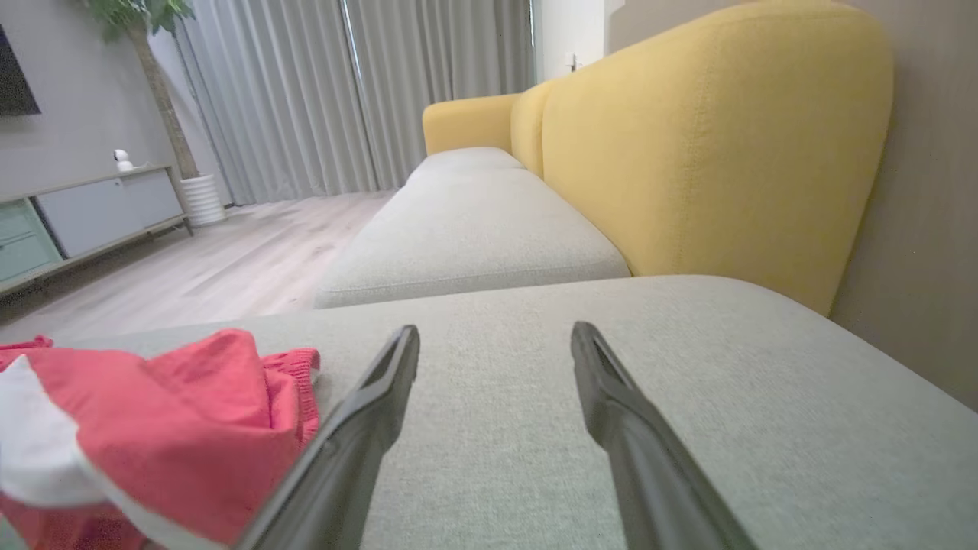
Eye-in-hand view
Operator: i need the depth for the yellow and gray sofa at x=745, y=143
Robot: 483mm
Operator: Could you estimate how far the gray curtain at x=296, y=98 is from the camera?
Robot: 3311mm
